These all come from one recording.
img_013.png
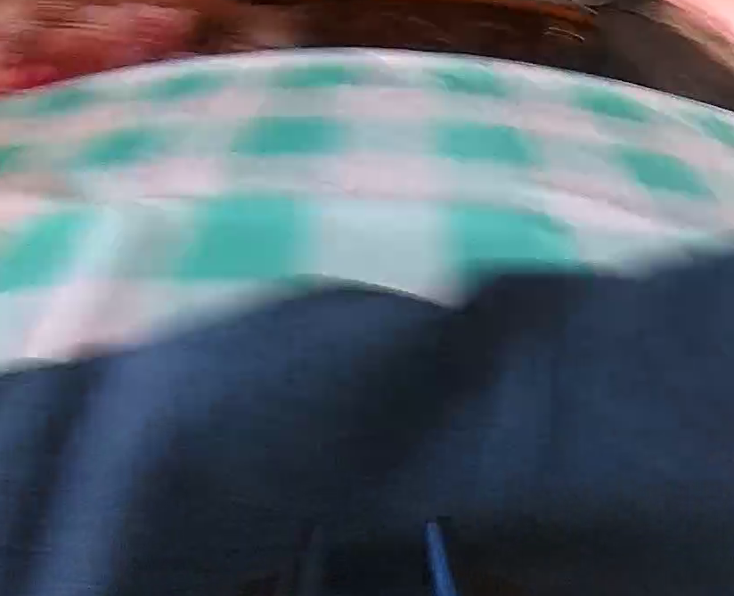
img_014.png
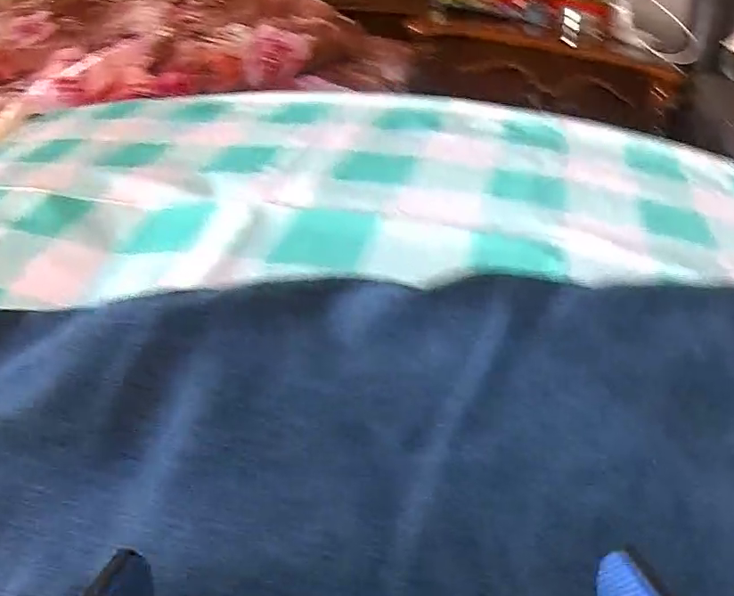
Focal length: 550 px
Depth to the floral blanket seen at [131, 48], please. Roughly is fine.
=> 86 cm
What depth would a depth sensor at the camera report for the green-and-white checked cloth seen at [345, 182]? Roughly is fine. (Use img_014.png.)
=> 41 cm
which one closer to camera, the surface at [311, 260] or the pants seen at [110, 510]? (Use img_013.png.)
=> the pants seen at [110, 510]
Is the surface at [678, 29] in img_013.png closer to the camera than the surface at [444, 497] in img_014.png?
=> no
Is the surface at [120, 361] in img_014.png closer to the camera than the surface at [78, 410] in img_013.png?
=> no
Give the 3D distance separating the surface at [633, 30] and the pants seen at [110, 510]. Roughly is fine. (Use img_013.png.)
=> 106 cm
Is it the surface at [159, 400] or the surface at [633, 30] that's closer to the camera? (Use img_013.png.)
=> the surface at [159, 400]
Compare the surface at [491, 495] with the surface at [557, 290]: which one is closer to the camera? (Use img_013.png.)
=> the surface at [491, 495]
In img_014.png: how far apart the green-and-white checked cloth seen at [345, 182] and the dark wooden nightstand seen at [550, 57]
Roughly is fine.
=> 81 cm
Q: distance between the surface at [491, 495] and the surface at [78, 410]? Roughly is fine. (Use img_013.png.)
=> 14 cm
